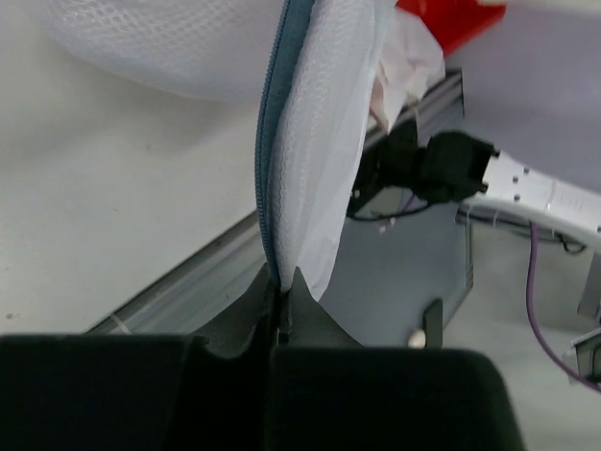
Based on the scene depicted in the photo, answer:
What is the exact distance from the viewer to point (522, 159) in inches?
28.16

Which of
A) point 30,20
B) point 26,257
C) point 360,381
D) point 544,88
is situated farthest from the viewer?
point 544,88

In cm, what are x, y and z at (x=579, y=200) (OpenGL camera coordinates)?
(32.5, 3.0, -43.4)

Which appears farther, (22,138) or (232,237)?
(232,237)

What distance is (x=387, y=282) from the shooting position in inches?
25.97

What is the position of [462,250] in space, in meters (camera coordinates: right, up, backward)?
(0.390, -0.061, -0.903)

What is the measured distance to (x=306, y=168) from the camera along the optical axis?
0.380ft

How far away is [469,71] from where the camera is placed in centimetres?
69.1

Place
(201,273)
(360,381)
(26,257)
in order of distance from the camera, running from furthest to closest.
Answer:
(201,273), (26,257), (360,381)

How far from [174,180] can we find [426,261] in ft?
1.885

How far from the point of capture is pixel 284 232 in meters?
0.113

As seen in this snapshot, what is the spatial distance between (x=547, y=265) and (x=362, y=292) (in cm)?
59.5

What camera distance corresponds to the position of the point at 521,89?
0.649 m

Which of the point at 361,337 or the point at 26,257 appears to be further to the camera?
the point at 361,337

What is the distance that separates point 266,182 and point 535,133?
730 mm

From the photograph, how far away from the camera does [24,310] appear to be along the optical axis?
0.893ft

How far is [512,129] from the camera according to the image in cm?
69.7

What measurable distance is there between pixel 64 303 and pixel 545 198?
0.502 meters

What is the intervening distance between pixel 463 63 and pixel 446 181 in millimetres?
372

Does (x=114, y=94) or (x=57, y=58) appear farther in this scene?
(x=114, y=94)

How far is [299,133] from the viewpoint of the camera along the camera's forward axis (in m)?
0.107

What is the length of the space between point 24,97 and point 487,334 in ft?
4.016

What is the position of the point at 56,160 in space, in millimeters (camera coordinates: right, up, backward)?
(-176, 47, -267)
